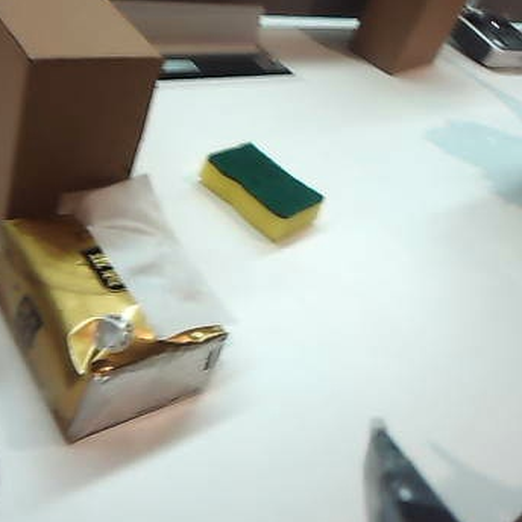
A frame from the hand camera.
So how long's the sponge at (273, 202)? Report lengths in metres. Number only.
0.111

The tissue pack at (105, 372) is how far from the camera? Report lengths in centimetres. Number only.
37.8

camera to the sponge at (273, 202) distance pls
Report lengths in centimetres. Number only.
62.1

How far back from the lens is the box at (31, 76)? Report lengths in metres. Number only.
0.396

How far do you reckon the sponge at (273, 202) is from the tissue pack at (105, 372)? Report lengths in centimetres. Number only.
27.6

